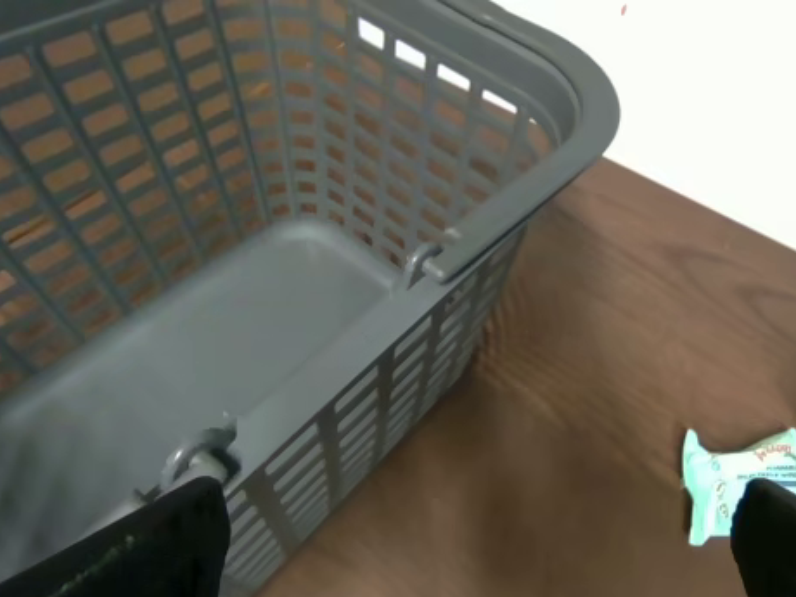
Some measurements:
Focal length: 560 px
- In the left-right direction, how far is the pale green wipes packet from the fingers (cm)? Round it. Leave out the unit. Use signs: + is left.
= -19
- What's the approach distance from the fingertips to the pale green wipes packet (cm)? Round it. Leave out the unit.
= 26
